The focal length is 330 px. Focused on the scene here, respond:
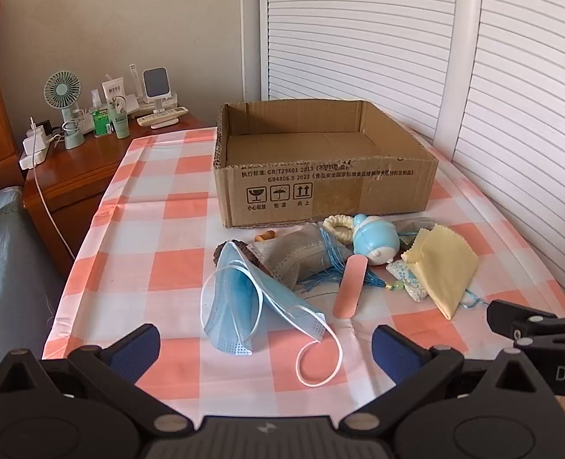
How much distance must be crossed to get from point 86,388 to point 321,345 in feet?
0.654

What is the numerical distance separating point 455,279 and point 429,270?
1.36 inches

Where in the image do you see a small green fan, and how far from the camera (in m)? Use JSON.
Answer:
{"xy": [63, 108], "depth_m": 0.649}

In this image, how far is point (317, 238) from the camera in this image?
1.011 ft

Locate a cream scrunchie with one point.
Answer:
(338, 226)

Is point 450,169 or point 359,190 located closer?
point 359,190

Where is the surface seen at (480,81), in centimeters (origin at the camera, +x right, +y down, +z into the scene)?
(33.2, -25.1, 43.1)

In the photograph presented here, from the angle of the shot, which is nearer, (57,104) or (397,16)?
(397,16)

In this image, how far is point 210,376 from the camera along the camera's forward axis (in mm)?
220

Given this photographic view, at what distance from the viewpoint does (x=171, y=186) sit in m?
0.422

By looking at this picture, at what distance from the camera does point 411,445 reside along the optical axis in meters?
0.047

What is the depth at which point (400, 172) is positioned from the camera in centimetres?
33.6

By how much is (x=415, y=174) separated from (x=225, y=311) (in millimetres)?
254

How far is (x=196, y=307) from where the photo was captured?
0.890ft

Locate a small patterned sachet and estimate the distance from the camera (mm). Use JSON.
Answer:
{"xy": [410, 279], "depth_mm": 282}

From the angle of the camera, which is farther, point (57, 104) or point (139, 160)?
point (57, 104)

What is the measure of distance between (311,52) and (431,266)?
0.770 m

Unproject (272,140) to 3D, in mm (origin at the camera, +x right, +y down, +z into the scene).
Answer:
(-15, -144, 514)

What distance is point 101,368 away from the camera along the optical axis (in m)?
0.072
